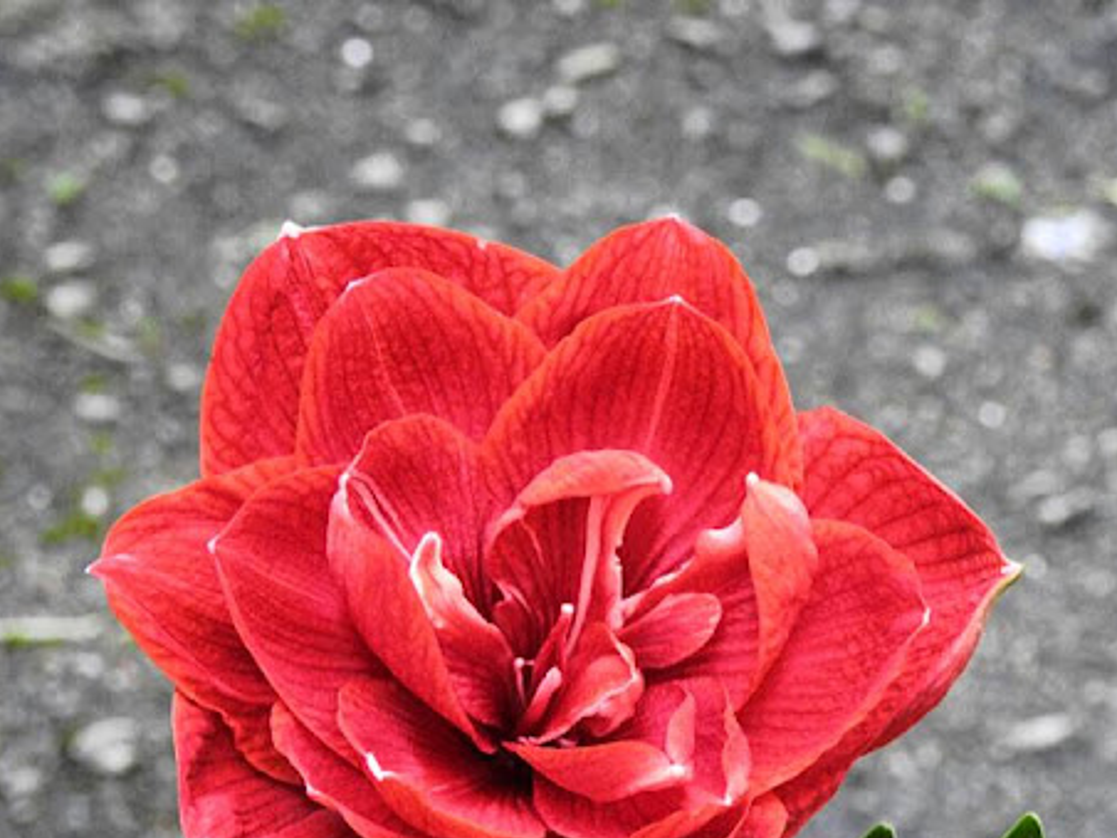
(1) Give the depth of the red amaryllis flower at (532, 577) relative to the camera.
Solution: 59.0 cm
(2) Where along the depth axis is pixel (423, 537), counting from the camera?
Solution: 57.6 cm
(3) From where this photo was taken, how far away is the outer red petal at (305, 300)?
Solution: 59.3 cm
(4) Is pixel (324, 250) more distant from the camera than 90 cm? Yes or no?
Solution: no
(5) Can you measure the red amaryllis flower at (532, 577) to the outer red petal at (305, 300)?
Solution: 6.3 cm
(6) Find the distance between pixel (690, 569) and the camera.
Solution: 58.4 cm
